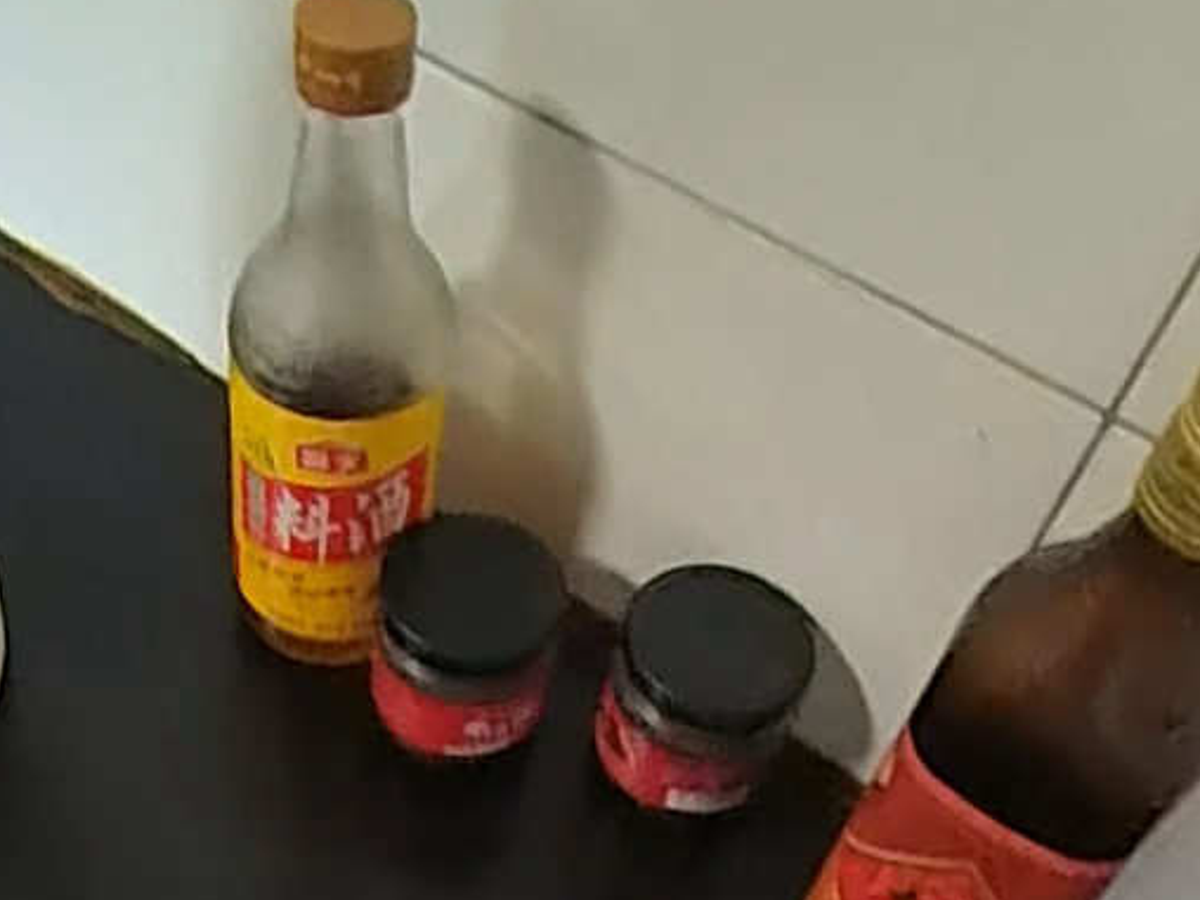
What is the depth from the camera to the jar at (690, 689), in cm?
52.3
